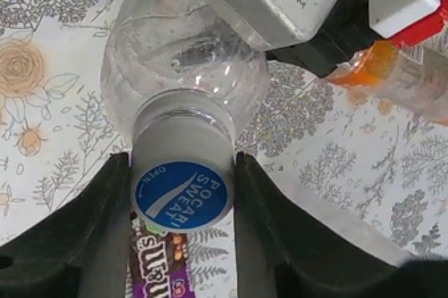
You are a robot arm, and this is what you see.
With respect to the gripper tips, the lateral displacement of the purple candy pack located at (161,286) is 23 mm left.
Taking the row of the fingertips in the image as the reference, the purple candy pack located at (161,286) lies below it.
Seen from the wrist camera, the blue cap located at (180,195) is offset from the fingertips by 1 mm left.
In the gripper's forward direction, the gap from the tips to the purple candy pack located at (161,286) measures 78 mm.
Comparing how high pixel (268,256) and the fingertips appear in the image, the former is lower.
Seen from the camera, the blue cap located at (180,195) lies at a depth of 137 mm.
